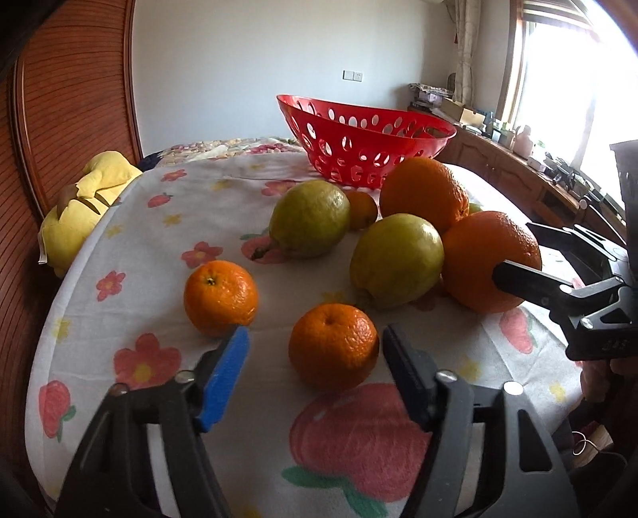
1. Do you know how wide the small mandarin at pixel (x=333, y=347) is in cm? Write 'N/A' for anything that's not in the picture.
4.2
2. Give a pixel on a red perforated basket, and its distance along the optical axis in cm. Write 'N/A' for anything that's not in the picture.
(x=435, y=146), 22.3 cm
